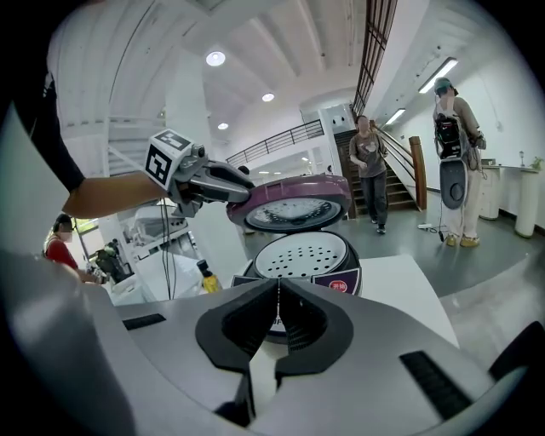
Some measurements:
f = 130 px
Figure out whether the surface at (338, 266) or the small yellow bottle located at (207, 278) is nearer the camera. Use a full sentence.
Checking the small yellow bottle located at (207, 278) against the surface at (338, 266), the one with less depth is the surface at (338, 266).

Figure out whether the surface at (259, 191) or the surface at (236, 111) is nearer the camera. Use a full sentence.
Checking the surface at (236, 111) against the surface at (259, 191), the one with less depth is the surface at (259, 191).

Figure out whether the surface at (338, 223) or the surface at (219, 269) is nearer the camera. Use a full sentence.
Checking the surface at (219, 269) against the surface at (338, 223), the one with less depth is the surface at (219, 269).

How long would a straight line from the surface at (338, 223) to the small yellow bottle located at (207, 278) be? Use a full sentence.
The real-world distance between the surface at (338, 223) and the small yellow bottle located at (207, 278) is approximately 2.23 m.

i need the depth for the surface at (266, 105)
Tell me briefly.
The surface at (266, 105) sits 5.40 m from the camera.

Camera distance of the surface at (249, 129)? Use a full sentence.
The surface at (249, 129) has a depth from the camera of 6.11 m.

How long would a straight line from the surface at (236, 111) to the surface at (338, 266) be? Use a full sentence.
Between the surface at (236, 111) and the surface at (338, 266), the distance is 7.87 m.

